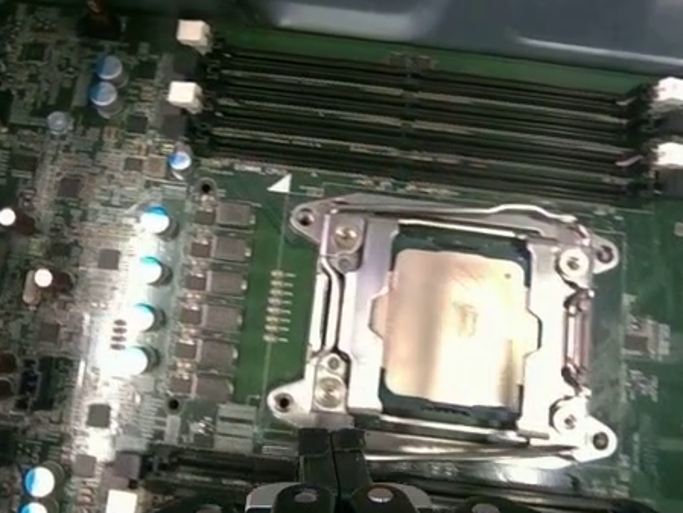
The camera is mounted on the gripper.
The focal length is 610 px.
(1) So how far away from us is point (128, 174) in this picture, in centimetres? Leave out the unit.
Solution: 18.4
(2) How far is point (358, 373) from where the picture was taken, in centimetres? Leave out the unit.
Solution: 17.7
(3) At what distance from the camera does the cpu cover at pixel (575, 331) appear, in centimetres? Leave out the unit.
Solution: 18.6
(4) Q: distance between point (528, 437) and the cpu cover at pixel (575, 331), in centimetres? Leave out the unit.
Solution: 3.4
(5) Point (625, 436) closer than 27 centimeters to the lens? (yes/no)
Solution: yes
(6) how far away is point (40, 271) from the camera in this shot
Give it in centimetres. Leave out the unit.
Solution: 16.6
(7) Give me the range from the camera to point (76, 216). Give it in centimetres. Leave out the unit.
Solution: 18.0
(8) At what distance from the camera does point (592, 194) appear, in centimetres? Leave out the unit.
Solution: 19.6
